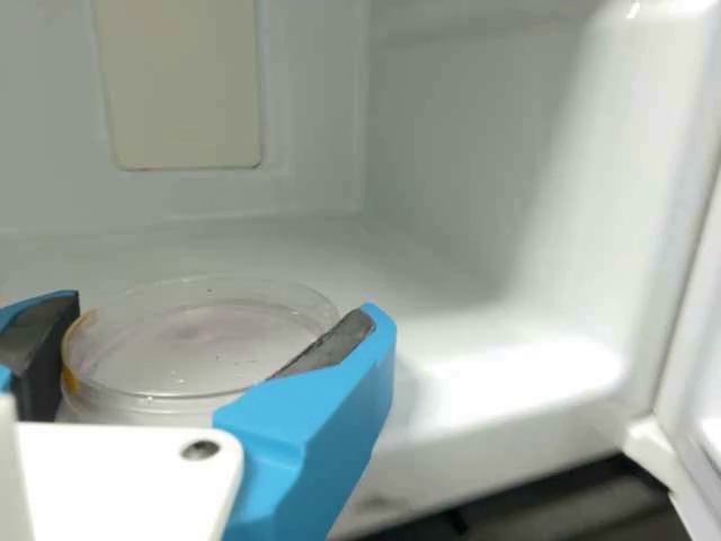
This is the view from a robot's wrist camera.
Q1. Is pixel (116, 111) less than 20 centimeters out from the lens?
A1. no

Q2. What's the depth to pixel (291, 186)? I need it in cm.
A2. 39.9 centimeters

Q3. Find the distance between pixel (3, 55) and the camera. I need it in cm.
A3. 31.9 centimeters

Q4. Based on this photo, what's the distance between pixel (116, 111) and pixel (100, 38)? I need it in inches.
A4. 1.8 inches

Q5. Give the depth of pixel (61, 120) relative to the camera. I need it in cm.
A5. 34.1 centimeters

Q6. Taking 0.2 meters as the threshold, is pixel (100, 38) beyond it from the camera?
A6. yes

